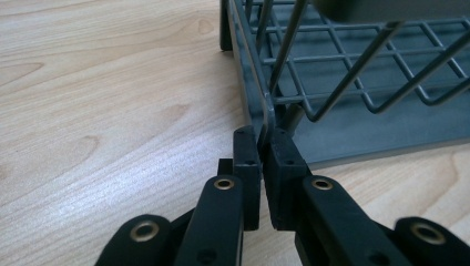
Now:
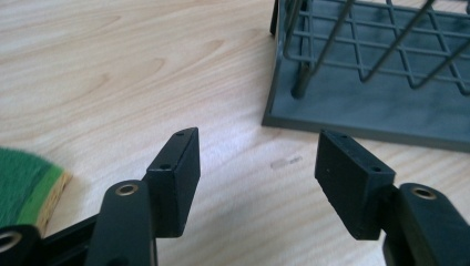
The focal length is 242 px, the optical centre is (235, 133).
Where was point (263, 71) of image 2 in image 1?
hidden
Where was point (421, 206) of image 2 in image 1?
on the gripper
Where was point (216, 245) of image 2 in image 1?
out of view
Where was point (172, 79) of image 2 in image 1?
[107, 173]
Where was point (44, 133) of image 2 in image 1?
out of view
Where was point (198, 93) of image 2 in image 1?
[144, 200]
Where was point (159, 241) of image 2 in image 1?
out of view
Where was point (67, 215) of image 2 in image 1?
out of view
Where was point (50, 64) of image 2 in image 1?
out of view
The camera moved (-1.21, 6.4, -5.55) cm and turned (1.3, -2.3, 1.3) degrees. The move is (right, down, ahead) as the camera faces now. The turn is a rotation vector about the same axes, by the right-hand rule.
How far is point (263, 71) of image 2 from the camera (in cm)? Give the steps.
Match in image 1: hidden, so can't triangulate
Estimated depth ≈ 18.6 cm
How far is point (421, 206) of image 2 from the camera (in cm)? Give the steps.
Match in image 1: it moves with the camera, so can't triangulate
Estimated depth ≈ 5.9 cm
